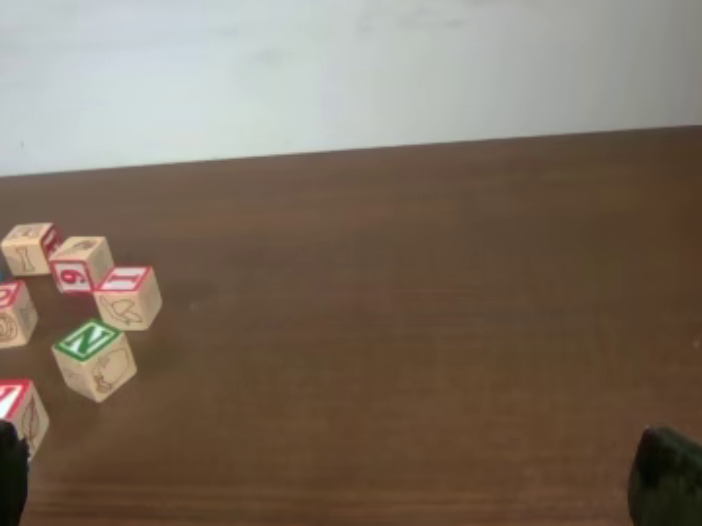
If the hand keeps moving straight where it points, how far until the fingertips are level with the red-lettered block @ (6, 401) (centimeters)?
Roughly 17.8 cm
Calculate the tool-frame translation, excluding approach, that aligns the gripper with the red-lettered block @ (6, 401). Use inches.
6.3 in to the left, 5.6 in down
